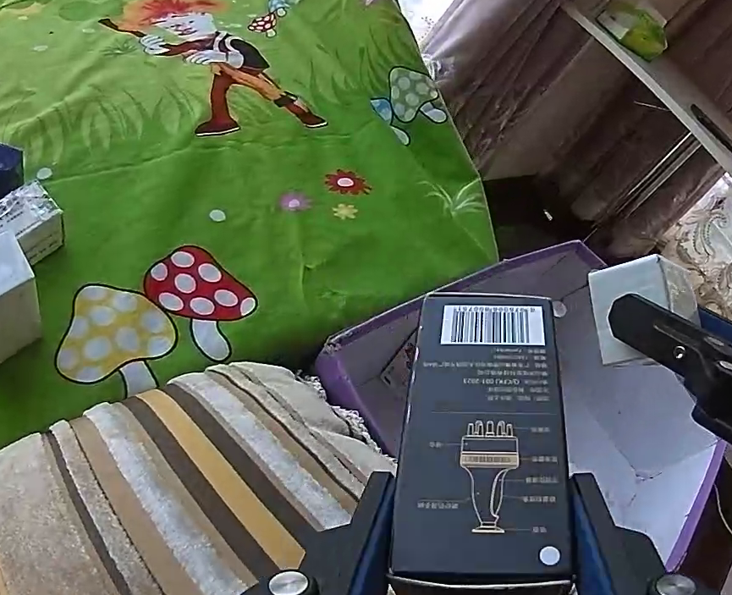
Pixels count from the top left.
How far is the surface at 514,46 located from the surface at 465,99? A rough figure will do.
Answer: 16 cm
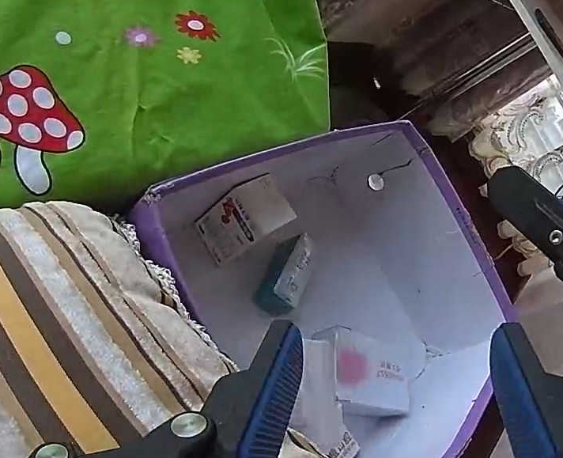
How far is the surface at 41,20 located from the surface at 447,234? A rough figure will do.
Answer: 41 cm
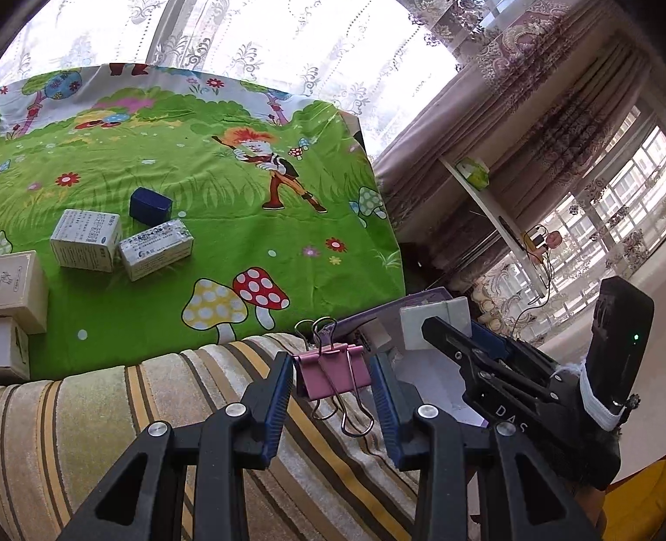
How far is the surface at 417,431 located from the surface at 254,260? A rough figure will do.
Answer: 26 cm
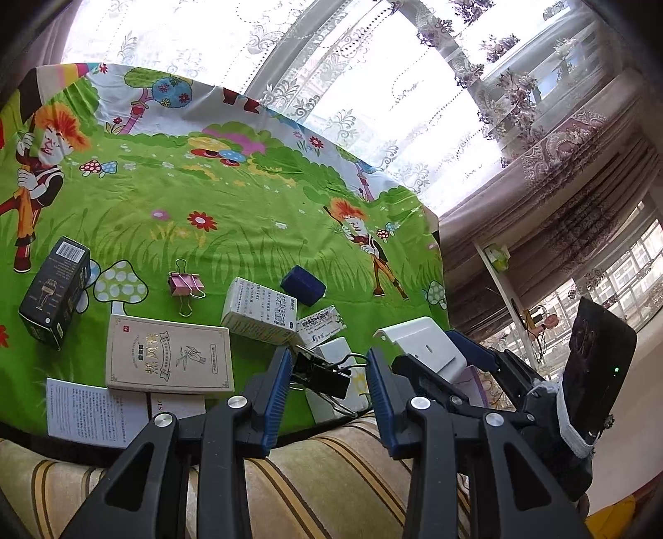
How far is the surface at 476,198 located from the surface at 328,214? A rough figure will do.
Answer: 82 cm
